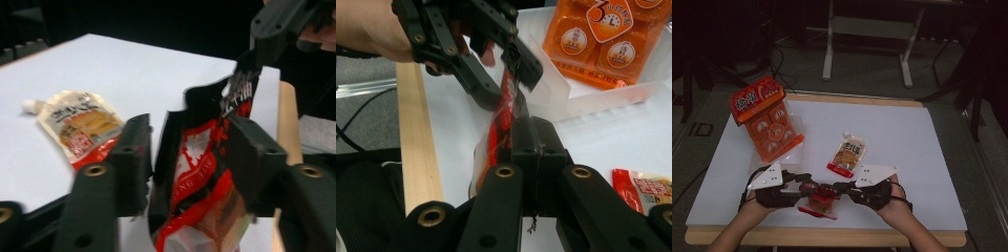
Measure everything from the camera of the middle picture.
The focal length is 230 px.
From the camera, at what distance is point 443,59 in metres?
0.15

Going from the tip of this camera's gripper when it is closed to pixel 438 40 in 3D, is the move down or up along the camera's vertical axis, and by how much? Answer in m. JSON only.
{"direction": "up", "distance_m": 0.064}

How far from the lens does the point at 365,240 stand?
245 mm

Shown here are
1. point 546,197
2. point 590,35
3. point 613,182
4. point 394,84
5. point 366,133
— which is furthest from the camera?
point 394,84

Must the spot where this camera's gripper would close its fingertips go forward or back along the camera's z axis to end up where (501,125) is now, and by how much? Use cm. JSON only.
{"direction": "forward", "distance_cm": 3.0}

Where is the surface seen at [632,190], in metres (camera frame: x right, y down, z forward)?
(0.135, 0.068, 0.236)

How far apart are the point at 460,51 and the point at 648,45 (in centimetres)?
27.8

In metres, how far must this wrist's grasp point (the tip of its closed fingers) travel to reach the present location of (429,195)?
0.17

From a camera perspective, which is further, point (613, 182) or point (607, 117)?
point (607, 117)

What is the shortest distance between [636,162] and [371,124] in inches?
45.81

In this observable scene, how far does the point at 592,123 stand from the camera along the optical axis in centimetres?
31.2

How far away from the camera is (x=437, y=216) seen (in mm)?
60

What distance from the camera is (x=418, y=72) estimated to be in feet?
1.28

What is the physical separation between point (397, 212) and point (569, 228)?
0.825 feet

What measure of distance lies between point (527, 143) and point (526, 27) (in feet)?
0.96

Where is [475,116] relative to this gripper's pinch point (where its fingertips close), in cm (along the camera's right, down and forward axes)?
(-4.9, -1.9, 19.8)

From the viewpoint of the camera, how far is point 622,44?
1.020 ft

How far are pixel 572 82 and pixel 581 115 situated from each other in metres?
0.07

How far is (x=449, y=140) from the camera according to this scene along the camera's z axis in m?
0.28

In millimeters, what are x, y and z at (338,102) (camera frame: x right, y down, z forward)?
(-859, -123, 1188)

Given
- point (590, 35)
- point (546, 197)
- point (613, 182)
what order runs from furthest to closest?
point (590, 35) → point (613, 182) → point (546, 197)

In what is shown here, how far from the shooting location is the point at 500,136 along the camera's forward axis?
136 mm

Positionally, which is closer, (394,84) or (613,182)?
(613,182)

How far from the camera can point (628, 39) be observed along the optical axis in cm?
30.8

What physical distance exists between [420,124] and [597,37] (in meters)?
0.28

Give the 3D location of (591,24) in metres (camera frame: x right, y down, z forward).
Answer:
(0.121, -0.139, 0.311)

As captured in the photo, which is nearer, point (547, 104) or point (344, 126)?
point (547, 104)
